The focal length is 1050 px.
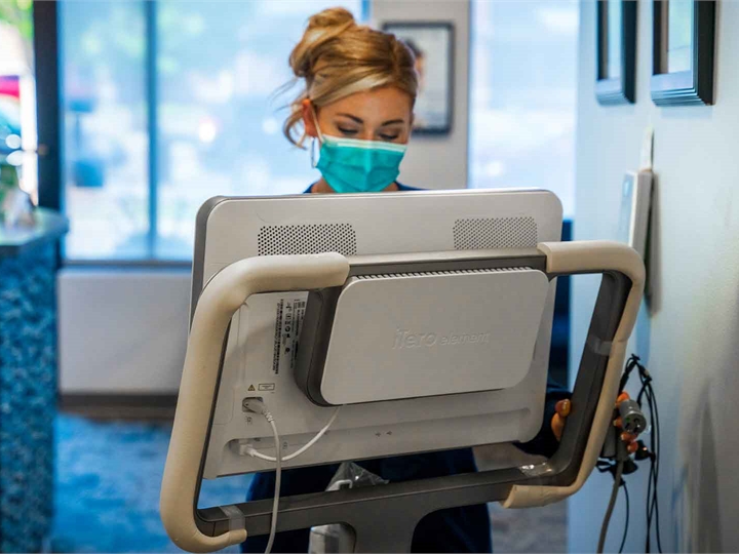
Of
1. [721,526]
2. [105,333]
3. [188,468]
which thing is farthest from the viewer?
[105,333]

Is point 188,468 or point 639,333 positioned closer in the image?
point 188,468

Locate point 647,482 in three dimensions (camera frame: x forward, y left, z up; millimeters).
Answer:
(1899, -504, -374)

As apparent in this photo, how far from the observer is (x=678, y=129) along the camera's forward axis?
5.60ft

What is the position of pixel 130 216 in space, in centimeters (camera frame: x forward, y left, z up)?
(553, 125, 32)

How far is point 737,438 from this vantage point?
144cm

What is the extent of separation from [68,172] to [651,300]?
13.8 ft

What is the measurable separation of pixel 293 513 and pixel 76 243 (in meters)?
4.52

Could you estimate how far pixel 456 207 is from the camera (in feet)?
4.10

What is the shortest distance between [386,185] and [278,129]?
3849 mm

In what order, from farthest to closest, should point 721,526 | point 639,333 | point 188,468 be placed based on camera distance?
point 639,333 → point 721,526 → point 188,468

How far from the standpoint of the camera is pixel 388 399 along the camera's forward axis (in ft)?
4.01

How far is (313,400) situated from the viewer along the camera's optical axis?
1.23m

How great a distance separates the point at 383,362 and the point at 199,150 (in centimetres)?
447

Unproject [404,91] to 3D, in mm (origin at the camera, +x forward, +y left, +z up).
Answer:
(1735, -59, 306)

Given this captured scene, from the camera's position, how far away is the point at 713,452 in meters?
1.54

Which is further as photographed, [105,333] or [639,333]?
[105,333]

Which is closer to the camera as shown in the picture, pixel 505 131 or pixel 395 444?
pixel 395 444

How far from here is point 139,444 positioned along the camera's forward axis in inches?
186

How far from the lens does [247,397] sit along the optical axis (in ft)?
4.03

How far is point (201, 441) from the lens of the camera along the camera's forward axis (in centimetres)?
116

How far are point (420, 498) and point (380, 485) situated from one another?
53 millimetres

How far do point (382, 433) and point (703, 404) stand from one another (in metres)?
0.57
